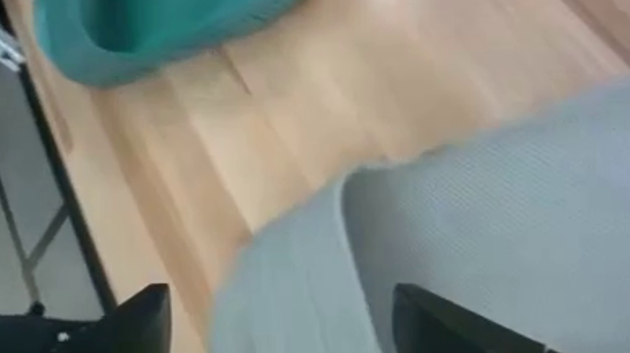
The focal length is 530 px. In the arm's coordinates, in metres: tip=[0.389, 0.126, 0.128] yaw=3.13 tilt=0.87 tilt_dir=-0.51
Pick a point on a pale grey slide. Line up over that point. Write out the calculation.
Pale grey slide: pixel (577, 224)
Where the gripper would land: (501, 268)
Error right in the picture ≈ 0.024 m
Error up in the picture ≈ 0.016 m
Picture right, in the arm's axes = (cos(yaw), sin(yaw)) = (cos(3.13), sin(3.13)) = (-1.000, 0.012)
Picture up, in the arm's axes = (-sin(yaw), cos(yaw)) = (-0.012, -1.000)
Move = error right × picture right + error up × picture up = 0.024 × (-1.000, 0.012) + 0.016 × (-0.012, -1.000) = (-0.024, -0.016) m
Goal = tip + move = (0.389, 0.126) + (-0.024, -0.016) = (0.365, 0.110) m
Distance to move = √((-0.024)² + (-0.016)²) = 0.029 m
Lined up already (within 0.02 m)? 0.029 ≥ 0.02, so no
